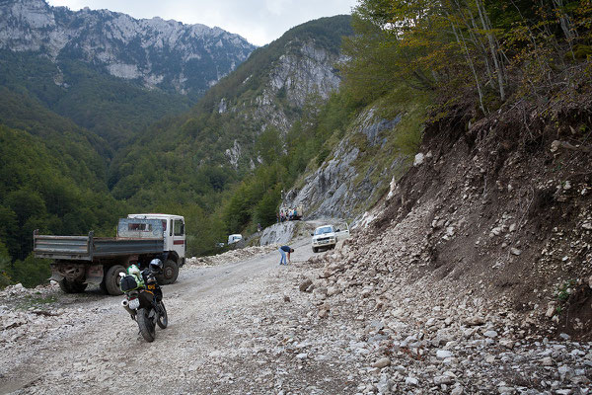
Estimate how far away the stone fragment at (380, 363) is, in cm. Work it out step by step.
Edges: (372, 367), (390, 359)
Real span ≈ 23.2 cm
Span in the image = sqrt((390 - 372)^2 + (367 - 359)^2) = 20 px
Focal length ≈ 360 px
Distance from the camera = focal length * real span / span in the image = 360 * 23.2 / 20 = 417.6 cm
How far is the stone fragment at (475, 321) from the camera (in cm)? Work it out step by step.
Edges: (463, 322), (485, 320)
Real span ≈ 30.6 cm
Span in the image = sqrt((485 - 463)^2 + (322 - 320)^2) = 22 px
Distance from the camera = focal length * real span / span in the image = 360 * 30.6 / 22 = 500.7 cm
